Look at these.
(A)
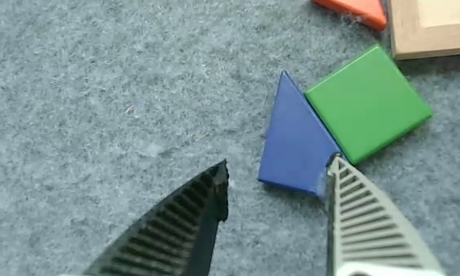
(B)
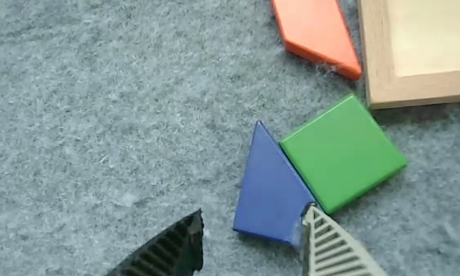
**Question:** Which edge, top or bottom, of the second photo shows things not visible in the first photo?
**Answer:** top

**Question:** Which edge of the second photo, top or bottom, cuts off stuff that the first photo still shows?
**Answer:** bottom

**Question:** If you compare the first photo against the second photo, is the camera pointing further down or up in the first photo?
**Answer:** down

